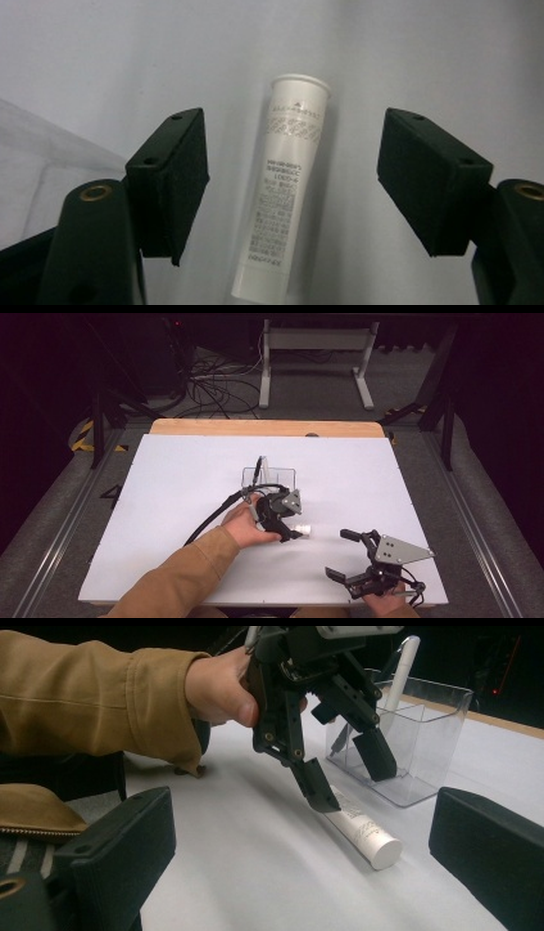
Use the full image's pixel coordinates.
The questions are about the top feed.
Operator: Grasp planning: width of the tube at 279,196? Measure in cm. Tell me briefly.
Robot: About 1.9 centimeters, judging by the image.
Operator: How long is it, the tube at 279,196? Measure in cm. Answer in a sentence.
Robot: I'd put the tube at 279,196 at 8.8 centimeters.
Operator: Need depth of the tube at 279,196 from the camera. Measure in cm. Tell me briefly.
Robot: 12.2 centimeters or so.
